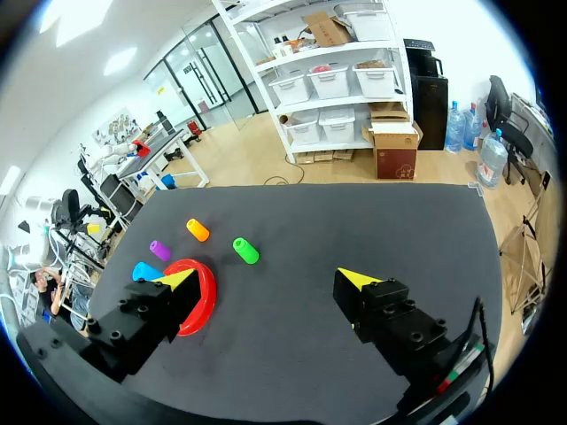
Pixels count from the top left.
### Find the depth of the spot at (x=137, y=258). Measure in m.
0.489 m

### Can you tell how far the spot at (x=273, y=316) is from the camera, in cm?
25.6 cm

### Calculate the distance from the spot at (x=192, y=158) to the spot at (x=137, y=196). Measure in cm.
105.1 cm

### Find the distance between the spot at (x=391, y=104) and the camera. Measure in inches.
44.1 in

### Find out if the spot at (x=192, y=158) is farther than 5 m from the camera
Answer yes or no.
No

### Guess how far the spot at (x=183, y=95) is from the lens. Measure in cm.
375.3 cm

